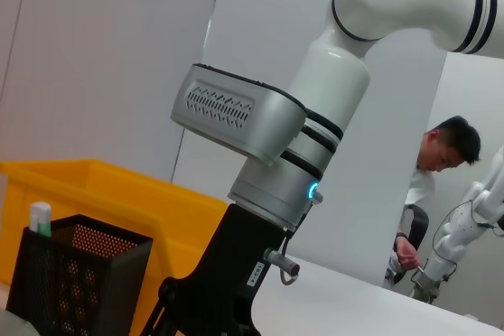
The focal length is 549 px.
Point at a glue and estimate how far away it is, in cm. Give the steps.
Pixel: (40, 219)
Edges: (40, 201), (40, 233)
Apparent size = 233 - 201 = 32 px
Physical size ≈ 2.4 cm
Depth = focal length × physical size / apparent size = 549 × 2.4 / 32 = 41.2 cm
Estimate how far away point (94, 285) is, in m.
0.39
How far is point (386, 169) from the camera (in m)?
0.88
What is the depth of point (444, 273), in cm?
200.1
